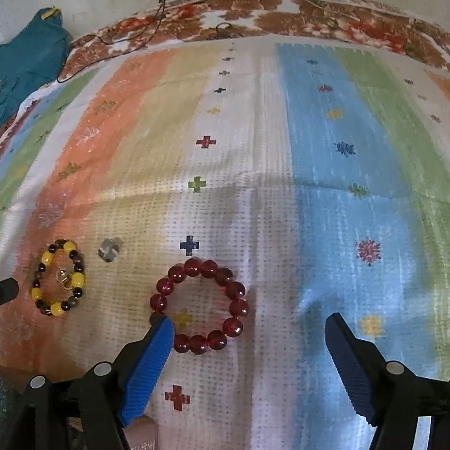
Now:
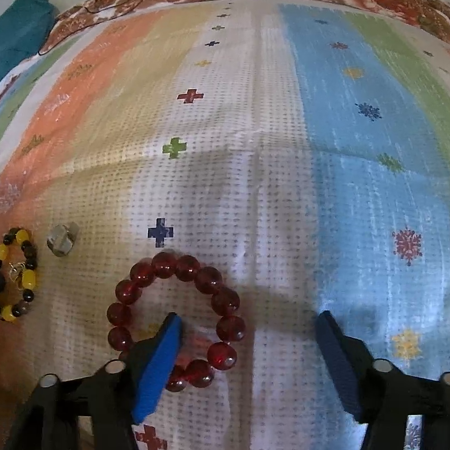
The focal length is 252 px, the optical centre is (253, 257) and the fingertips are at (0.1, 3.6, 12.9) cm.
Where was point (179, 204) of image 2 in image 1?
[202, 225]
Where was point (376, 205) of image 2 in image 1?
[343, 223]
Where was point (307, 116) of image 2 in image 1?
[294, 158]
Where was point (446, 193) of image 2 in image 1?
[406, 210]
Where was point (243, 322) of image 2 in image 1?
[247, 304]
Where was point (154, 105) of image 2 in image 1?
[177, 148]
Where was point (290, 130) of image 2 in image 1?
[280, 170]
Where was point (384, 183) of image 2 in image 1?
[350, 206]
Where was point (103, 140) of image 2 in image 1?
[137, 174]
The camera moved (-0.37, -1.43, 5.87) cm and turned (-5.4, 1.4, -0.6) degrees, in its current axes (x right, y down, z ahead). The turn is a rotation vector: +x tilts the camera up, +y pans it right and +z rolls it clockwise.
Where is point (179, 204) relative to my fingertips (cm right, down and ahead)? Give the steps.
Same point in image 1: (202, 225)
Lens distortion: too large to triangulate
Estimated depth ~ 13.5 cm
Right of the camera ~ -4.2 cm
Down from the camera ~ -3.0 cm
From the fingertips = (right, down, depth) - fingertips = (-4.2, -3.0, 13.5) - (0.1, 3.6, 12.9) = (-4.3, -6.6, 0.6) cm
Is that point where the fingertips would close? no
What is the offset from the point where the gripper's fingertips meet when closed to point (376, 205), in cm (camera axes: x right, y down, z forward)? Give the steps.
Same point in image 1: (343, 223)
Lens distortion: too large to triangulate
Estimated depth ~ 13.5 cm
Right of the camera ~ 7.4 cm
Down from the camera ~ -3.1 cm
From the fingertips = (right, down, depth) - fingertips = (7.4, -3.1, 13.5) - (0.1, 3.6, 12.9) = (7.3, -6.7, 0.6) cm
Is that point where the fingertips would close? no
